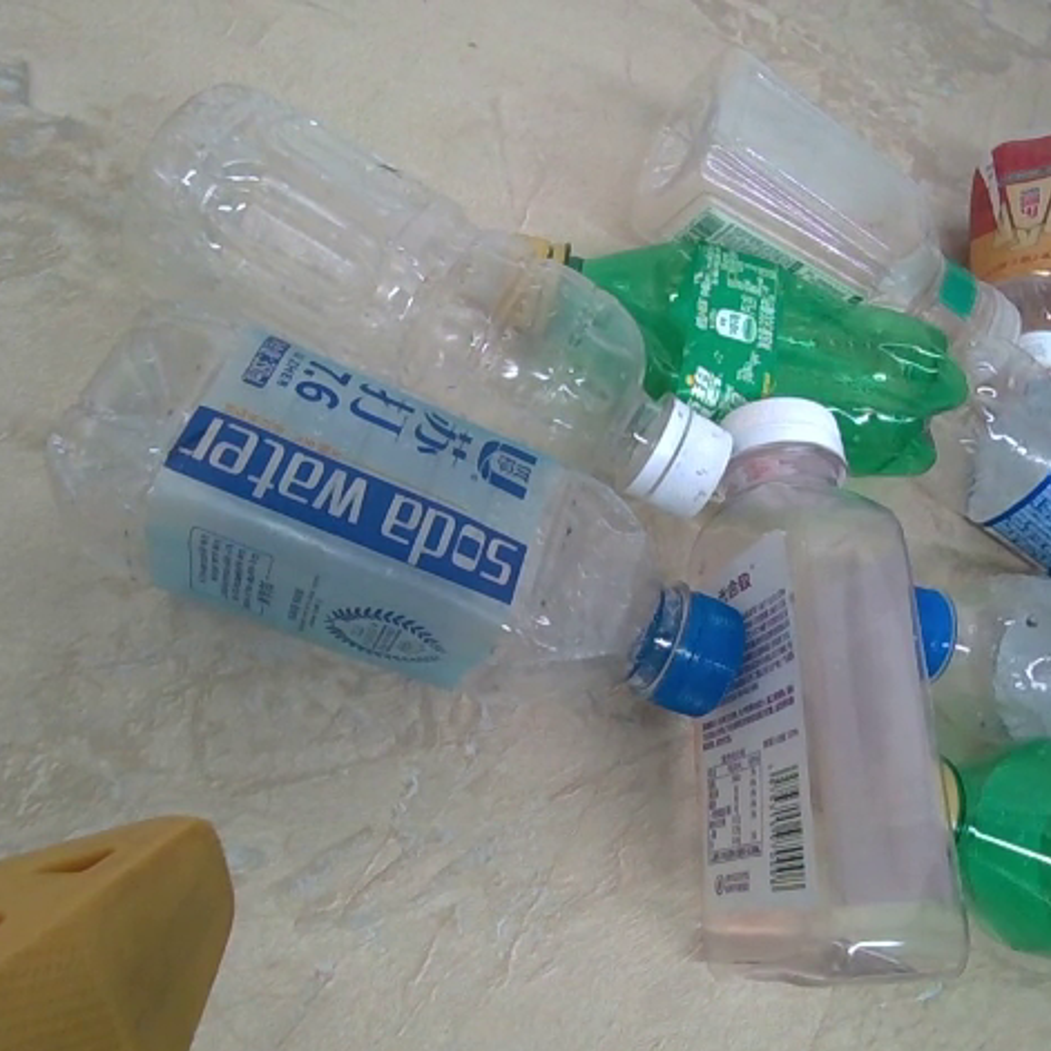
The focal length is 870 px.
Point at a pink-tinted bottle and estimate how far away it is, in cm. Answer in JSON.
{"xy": [822, 715], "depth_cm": 20.7}
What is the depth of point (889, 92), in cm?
46.4
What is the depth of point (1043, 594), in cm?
27.5
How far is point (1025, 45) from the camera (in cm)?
56.4
